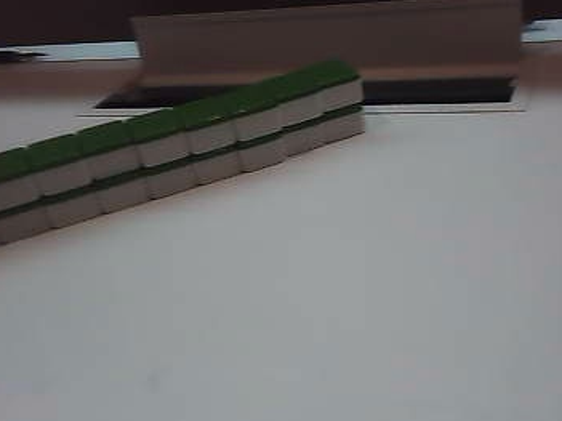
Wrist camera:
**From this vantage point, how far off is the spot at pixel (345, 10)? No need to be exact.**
about 653 mm

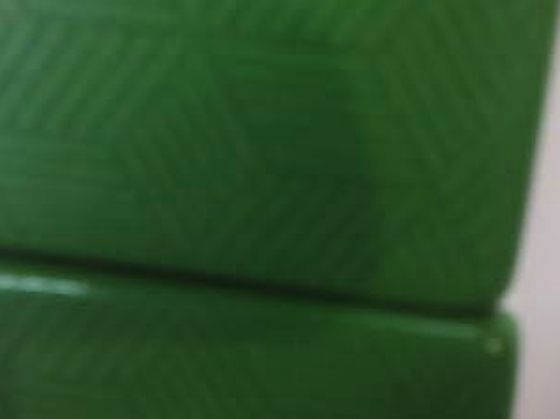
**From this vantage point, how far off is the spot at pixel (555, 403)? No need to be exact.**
about 103 mm

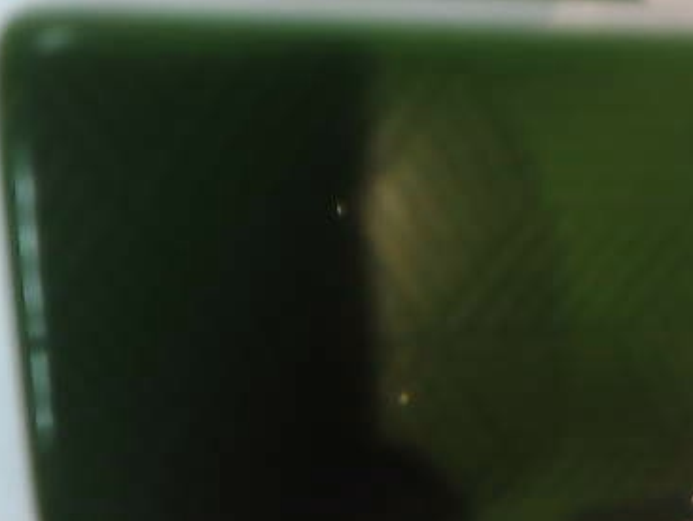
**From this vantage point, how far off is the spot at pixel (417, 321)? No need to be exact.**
about 48 mm

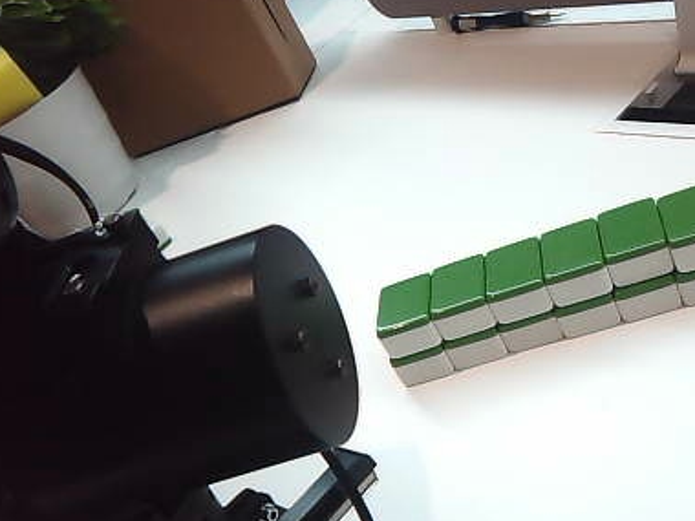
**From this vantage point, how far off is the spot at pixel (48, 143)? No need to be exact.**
about 855 mm

